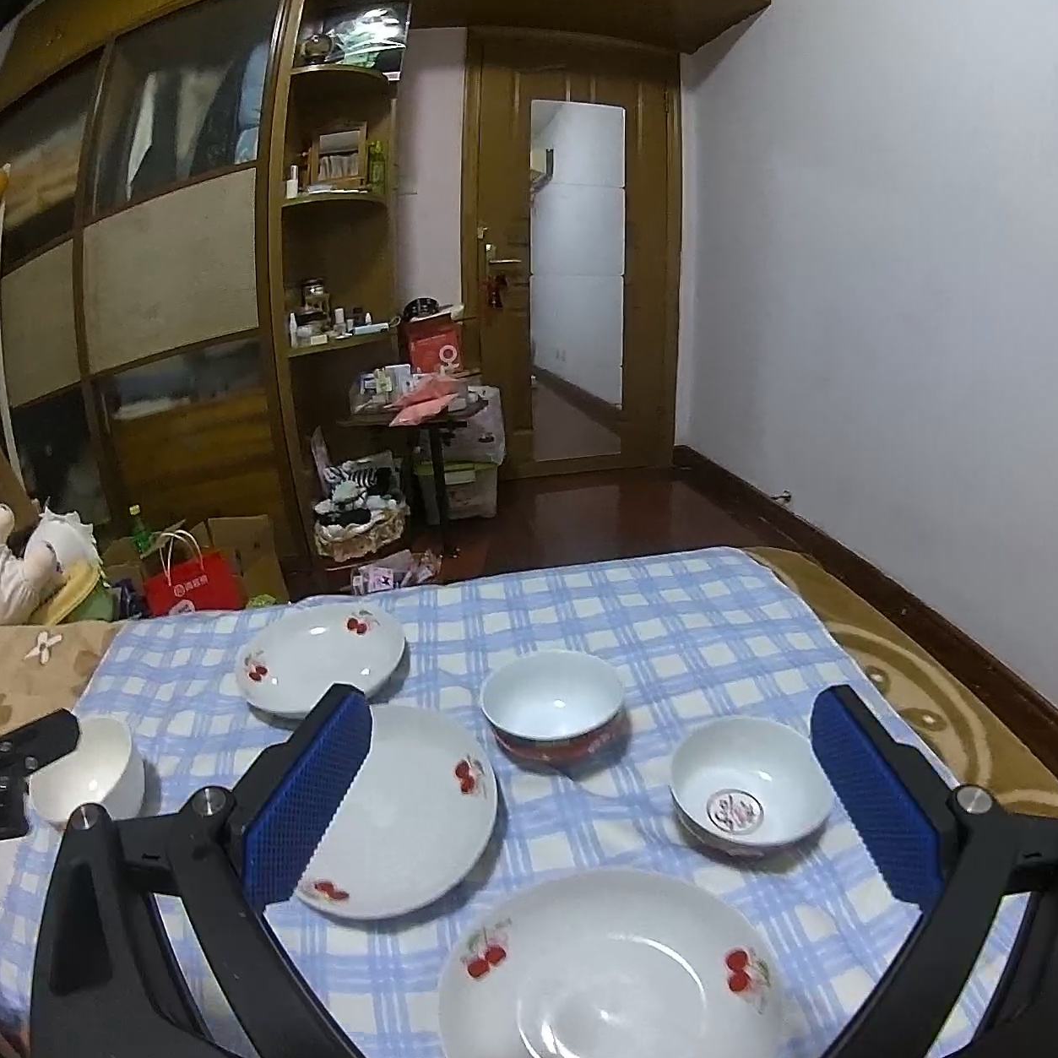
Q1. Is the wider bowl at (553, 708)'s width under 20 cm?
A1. Yes

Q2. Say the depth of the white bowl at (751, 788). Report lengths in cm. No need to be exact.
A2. 34 cm

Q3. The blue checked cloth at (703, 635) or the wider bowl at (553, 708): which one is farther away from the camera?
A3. The blue checked cloth

